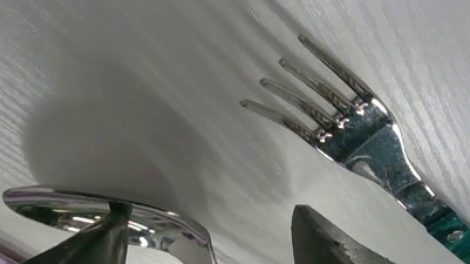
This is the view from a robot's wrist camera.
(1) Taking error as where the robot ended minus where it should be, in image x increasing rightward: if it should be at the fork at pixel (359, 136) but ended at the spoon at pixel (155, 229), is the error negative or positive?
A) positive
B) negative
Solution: B) negative
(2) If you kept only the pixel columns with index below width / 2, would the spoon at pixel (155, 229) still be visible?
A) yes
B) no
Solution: A) yes
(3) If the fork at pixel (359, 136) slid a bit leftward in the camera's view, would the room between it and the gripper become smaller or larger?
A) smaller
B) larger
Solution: A) smaller
